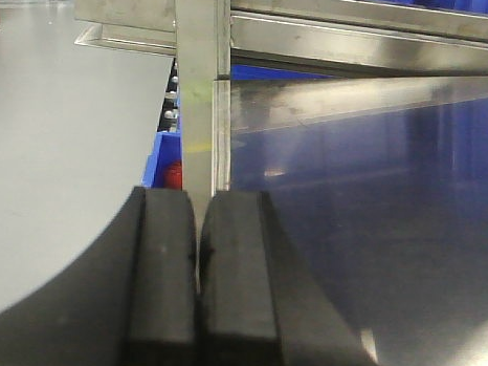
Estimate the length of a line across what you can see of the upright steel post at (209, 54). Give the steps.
Real span ≈ 6.3 cm
Endpoints: (176, 54), (229, 54)
Span in pixels = 229 − 176 = 53 px
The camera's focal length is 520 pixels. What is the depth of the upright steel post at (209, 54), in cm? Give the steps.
Distance from the camera = focal length × real span / span in pixels = 520 × 6.3 / 53 = 61.8 cm
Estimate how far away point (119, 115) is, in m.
2.250
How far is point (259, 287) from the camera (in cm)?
8.1
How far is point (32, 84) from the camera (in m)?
2.492
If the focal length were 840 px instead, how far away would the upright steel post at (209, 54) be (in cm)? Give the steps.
Distance from the camera = focal length × real span / span in pixels = 840 × 6.3 / 53 = 99.8 cm
